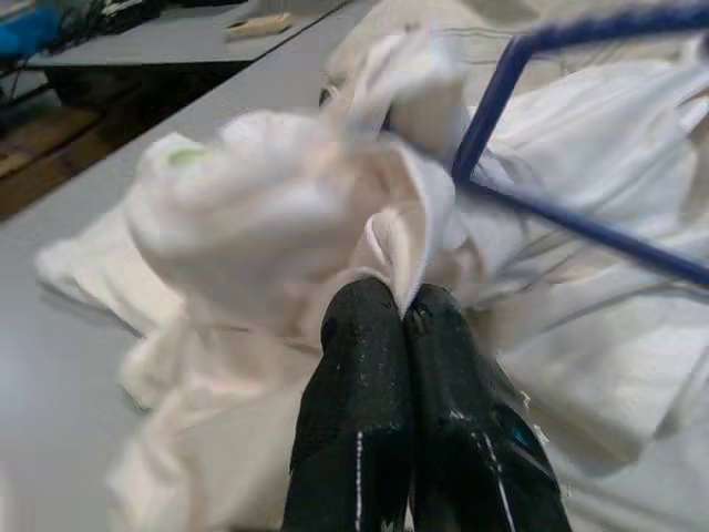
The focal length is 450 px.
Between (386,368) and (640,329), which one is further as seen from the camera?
(640,329)

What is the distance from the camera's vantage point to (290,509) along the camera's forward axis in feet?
0.186

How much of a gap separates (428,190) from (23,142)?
1.267 m

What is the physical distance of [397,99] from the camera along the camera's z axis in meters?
0.107

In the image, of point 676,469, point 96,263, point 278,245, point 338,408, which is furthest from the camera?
point 96,263

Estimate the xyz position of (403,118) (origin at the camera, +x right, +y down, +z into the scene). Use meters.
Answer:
(0.011, -0.037, 0.109)

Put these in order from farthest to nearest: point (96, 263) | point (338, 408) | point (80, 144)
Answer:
point (80, 144)
point (96, 263)
point (338, 408)

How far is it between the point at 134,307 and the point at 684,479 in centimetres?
30.0

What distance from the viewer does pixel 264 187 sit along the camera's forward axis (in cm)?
11.6

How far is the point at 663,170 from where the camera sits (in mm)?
156

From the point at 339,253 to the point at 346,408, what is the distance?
0.057 meters

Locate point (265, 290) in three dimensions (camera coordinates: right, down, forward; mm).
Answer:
(-27, 6, 130)

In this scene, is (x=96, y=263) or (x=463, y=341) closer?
(x=463, y=341)

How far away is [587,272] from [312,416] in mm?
115

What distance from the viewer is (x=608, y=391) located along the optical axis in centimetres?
14.0

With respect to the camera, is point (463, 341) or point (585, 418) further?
point (585, 418)

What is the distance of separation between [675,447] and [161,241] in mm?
173

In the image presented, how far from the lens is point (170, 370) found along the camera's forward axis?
0.232 m

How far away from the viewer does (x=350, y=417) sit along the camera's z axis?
0.060 m

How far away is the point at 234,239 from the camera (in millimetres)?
118

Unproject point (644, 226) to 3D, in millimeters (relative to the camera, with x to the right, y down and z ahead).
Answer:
(96, -15, 152)

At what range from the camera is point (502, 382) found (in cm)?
6.8

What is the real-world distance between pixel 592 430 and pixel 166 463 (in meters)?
0.166
